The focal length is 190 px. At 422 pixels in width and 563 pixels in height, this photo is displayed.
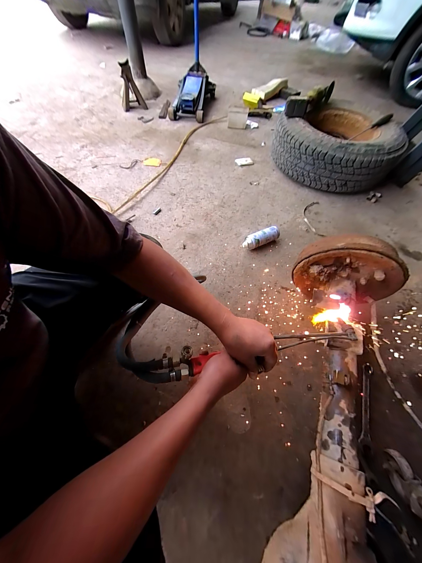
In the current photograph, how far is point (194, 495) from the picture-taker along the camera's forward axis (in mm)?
496

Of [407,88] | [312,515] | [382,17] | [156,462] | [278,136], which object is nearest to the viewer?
[156,462]

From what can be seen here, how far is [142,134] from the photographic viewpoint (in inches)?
53.26

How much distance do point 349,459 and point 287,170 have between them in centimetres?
122.8

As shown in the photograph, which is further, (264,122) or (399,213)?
(264,122)

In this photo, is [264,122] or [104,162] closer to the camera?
[104,162]

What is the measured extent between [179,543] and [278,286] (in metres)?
0.779

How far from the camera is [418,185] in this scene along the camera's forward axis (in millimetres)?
1113

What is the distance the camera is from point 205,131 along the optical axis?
4.493 ft

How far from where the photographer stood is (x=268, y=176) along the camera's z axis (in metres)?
1.146

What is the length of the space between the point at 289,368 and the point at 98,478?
23.49 inches

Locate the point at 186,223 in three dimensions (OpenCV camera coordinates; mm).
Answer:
(-121, -290, 961)

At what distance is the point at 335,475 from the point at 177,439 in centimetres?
36.5

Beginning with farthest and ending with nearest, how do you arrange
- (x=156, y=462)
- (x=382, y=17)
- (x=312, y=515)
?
(x=382, y=17) > (x=312, y=515) > (x=156, y=462)

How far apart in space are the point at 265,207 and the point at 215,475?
1093 mm

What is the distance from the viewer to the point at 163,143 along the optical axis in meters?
1.295

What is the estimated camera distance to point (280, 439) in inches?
22.04

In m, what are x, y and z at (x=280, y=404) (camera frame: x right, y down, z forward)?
(0.218, 0.387, 0.604)

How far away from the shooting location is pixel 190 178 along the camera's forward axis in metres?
1.142

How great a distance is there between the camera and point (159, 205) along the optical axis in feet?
3.339

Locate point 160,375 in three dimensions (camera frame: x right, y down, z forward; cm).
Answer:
(-9.2, 17.0, 34.8)

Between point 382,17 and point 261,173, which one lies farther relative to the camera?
point 382,17

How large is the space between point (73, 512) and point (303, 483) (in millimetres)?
597
